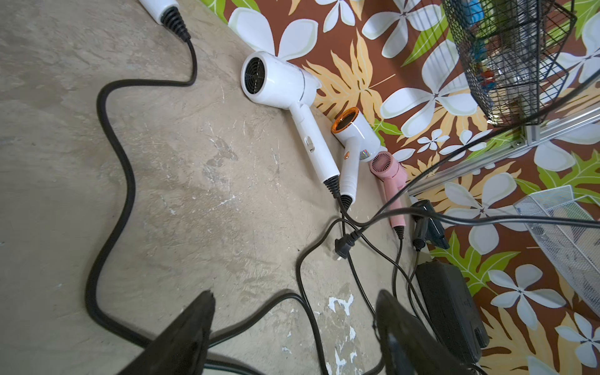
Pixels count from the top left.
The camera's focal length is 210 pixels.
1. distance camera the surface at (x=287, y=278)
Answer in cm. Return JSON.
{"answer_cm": 24.0}
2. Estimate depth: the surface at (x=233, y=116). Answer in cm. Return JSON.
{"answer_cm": 28.2}
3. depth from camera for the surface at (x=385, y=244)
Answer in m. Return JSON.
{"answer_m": 0.477}
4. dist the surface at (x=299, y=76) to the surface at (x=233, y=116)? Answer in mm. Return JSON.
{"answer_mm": 123}
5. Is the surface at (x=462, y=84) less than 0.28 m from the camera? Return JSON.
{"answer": false}
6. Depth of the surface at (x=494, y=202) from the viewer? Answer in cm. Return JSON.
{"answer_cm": 69.3}
